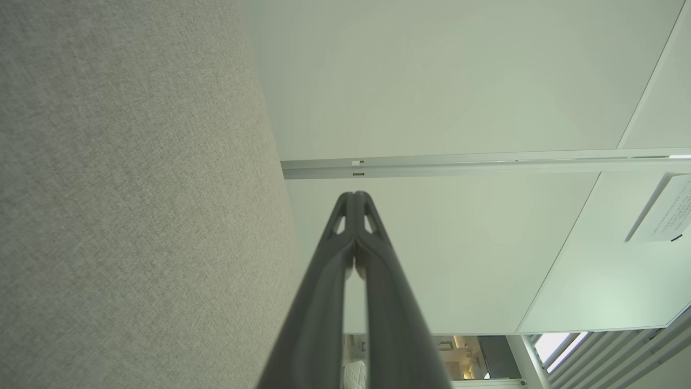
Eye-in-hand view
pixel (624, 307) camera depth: 103.4 centimetres.
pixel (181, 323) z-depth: 19.7 centimetres.
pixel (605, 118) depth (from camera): 63.2 centimetres.
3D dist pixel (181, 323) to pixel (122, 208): 10.4 centimetres.
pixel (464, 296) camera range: 107.5 centimetres.
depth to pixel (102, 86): 14.2 centimetres.
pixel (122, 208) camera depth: 15.3 centimetres.
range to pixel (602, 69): 57.1 centimetres.
